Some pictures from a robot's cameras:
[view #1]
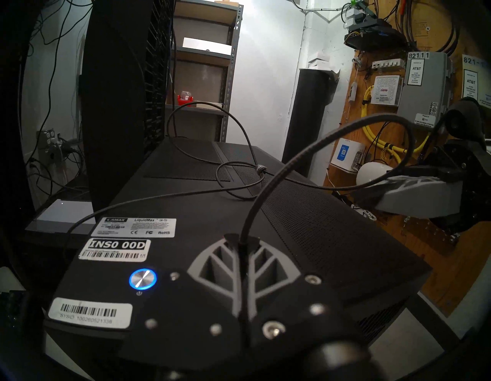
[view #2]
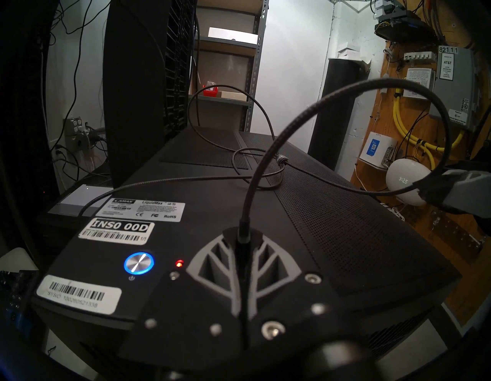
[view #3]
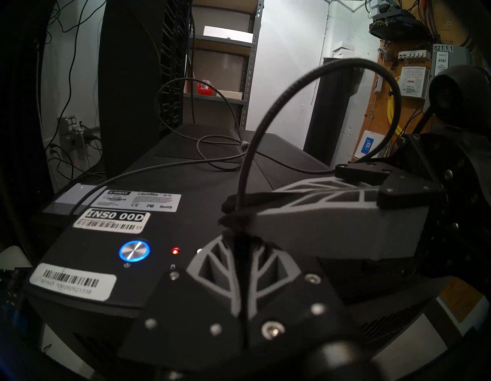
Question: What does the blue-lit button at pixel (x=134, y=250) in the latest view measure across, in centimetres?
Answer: 1.8 centimetres

